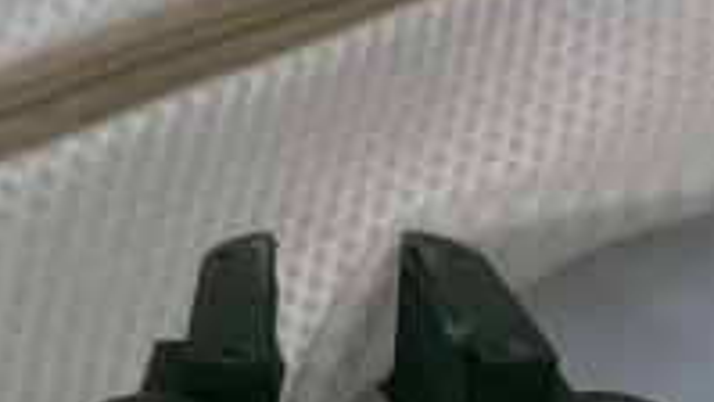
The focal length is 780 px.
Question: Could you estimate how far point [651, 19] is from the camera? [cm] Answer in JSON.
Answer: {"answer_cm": 14.3}

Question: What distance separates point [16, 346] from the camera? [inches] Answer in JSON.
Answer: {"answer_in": 4.7}

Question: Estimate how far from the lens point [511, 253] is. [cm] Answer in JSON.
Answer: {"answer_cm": 12.0}

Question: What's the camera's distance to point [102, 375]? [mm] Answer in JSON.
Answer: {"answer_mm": 120}

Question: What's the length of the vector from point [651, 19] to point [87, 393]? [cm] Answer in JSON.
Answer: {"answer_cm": 11.4}

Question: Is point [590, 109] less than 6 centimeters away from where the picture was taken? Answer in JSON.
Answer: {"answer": false}

